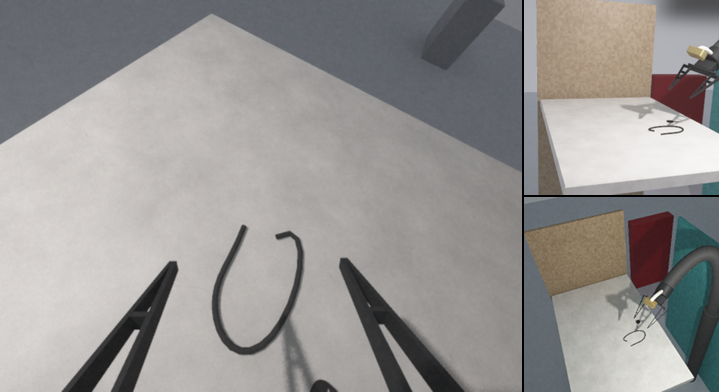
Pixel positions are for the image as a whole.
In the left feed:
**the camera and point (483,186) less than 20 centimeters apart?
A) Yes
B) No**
B

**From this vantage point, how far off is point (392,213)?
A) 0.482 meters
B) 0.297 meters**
B

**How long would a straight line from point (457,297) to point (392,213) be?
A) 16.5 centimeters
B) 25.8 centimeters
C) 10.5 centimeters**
C

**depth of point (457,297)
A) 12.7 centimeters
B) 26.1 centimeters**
B

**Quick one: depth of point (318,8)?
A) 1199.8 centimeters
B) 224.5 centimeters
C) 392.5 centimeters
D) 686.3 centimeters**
B

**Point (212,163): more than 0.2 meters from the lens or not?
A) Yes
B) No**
A

